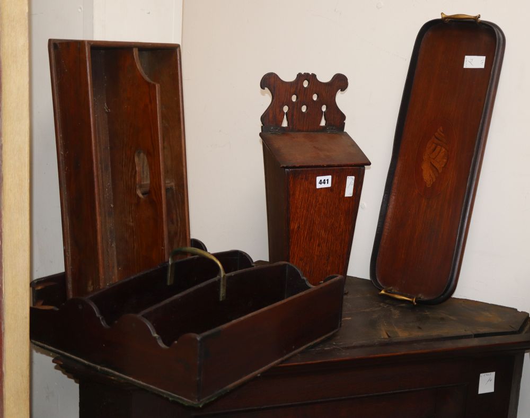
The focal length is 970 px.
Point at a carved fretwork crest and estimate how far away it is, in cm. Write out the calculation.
Pixel: (303, 103)
Edge pixels: (269, 104), (336, 102)
Apparent size = √((336 − 269)² + (104 − 102)²) = 67 px
Real size ≈ 11.4 cm
Distance = focal length × real size / apparent size = 970 × 11.4 / 67 = 165.0 cm
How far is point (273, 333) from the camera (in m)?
1.36
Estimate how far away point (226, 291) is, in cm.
144.0
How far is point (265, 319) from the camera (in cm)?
133.9
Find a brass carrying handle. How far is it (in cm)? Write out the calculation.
Pixel: (200, 254)
Edge pixels: (169, 254), (226, 280)
Apparent size = √((226 − 169)² + (280 − 254)²) = 63 px
Real size ≈ 9.0 cm
Distance = focal length × real size / apparent size = 970 × 9.0 / 63 = 138.6 cm
